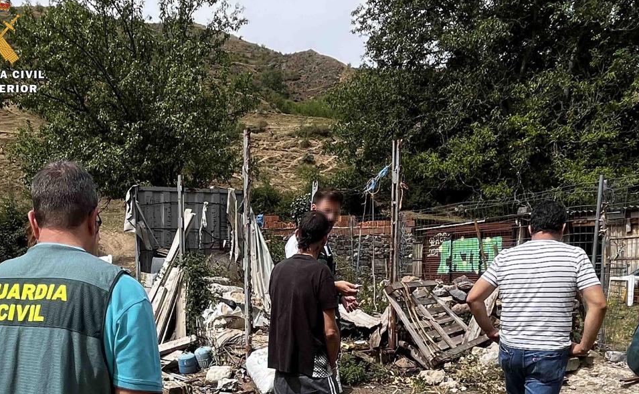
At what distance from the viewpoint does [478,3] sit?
52.3 feet

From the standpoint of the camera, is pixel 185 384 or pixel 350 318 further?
pixel 350 318

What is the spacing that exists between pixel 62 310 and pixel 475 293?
2630 millimetres

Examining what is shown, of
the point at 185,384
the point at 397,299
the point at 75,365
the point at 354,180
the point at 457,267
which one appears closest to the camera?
the point at 75,365

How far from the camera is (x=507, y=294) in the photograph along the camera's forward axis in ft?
10.0

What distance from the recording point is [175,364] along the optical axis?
21.1ft

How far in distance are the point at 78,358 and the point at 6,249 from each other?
47.1ft

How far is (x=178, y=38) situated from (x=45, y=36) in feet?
13.8

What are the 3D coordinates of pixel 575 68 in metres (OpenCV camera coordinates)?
(8.29, -4.15, 14.93)

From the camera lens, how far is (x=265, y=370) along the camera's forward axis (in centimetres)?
540

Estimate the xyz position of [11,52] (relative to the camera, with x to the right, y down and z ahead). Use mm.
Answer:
(-9250, -4326, 13735)

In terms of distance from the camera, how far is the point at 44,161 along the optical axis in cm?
1350

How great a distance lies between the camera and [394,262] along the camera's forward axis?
254 inches

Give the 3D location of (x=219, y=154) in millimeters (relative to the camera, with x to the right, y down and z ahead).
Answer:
(-3316, -1394, 15170)

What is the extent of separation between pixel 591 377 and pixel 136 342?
657 cm

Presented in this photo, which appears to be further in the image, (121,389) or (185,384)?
(185,384)

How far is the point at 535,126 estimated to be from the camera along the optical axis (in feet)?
45.6

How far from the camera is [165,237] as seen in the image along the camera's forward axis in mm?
10451

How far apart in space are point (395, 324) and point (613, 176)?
383 inches

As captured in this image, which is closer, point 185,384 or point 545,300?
point 545,300

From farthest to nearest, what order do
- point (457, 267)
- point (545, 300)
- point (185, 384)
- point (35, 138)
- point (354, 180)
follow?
point (354, 180), point (35, 138), point (457, 267), point (185, 384), point (545, 300)

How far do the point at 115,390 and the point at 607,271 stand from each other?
26.9 feet

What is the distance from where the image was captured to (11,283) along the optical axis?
1.30 metres
